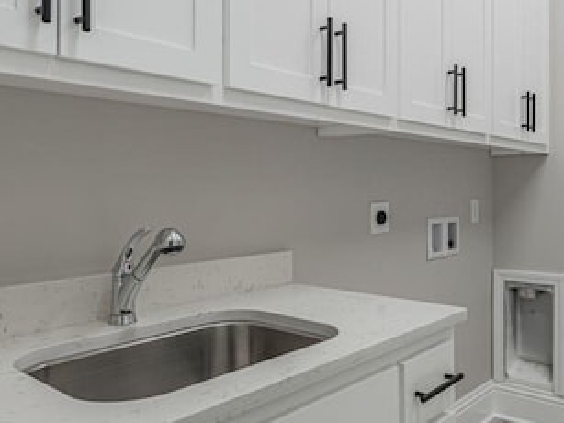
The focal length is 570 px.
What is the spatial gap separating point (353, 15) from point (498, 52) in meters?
0.97

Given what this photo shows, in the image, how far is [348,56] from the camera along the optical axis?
1.43m

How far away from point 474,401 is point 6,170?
228 centimetres

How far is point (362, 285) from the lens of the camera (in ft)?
6.70

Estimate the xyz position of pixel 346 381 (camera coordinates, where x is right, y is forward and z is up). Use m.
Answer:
(0.13, 1.08, -0.32)

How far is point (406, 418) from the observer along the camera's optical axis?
1.23 meters

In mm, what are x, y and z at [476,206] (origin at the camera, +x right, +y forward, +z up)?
(961, 2684, 22)

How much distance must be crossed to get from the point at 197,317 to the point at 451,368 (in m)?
0.63

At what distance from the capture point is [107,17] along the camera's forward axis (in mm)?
998

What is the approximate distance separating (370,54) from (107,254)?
825 mm

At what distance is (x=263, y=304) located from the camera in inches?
57.7

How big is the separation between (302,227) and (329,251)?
0.16 meters

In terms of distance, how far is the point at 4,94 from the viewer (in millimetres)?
1209

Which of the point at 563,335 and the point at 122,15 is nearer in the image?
the point at 122,15

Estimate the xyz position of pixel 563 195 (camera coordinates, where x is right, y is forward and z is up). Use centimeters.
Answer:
(136, 257, 7)

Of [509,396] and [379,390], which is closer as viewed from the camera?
[379,390]

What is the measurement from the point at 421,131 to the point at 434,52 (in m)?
0.27

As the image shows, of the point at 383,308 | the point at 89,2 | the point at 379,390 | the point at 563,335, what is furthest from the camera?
the point at 563,335

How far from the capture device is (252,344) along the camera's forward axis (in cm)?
140

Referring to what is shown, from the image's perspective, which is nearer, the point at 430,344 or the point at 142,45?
the point at 142,45

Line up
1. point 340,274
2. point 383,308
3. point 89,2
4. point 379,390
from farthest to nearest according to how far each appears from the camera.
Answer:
point 340,274
point 383,308
point 379,390
point 89,2

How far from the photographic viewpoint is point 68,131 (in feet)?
4.27

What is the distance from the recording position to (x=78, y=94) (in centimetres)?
122
